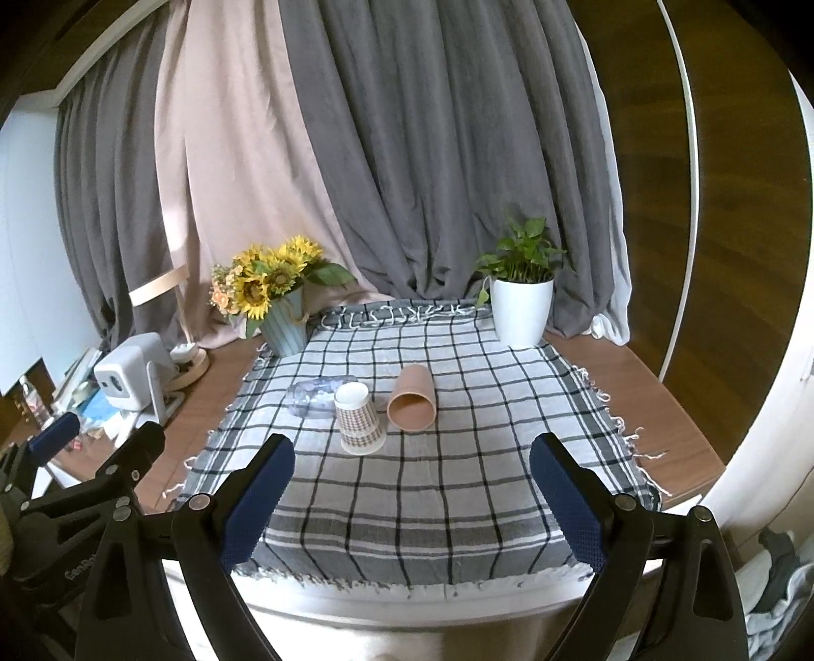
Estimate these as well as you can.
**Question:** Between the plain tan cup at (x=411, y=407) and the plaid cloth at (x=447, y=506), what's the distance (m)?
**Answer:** 0.19 m

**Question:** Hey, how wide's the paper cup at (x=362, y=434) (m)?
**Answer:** 0.06 m

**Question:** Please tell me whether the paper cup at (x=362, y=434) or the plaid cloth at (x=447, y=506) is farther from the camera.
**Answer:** the paper cup

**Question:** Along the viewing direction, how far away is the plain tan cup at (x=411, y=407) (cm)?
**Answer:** 51 cm

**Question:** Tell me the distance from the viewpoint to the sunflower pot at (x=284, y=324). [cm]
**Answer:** 69 cm

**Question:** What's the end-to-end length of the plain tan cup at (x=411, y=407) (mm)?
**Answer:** 115 mm

